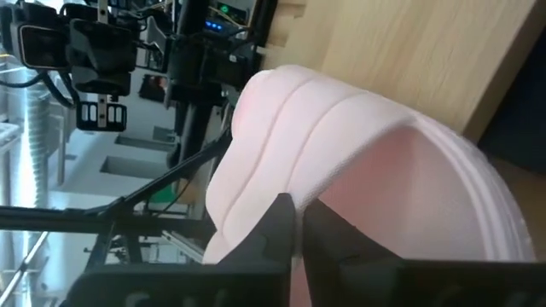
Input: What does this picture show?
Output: A pale pink, ridged, curved object is held at the black gripper's fingers beside a light wooden surface, with dark equipment in the background.
Input: Estimate the camera's range to the spot at column 327, row 111. Give it in cm. Answer in a sentence.
Output: It's 11.2 cm away.
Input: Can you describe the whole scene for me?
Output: Black gripper fingers at the bottom of the view meet at a smooth, pale pink object with a hollow, curved shape and raised ridges. A light wooden surface lies behind it, and black frames, cables and mounted devices fill the left side. Farther back is a bright indoor space with pale walls and a shiny silver duct.
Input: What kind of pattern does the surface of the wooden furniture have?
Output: Fine, light wood grain
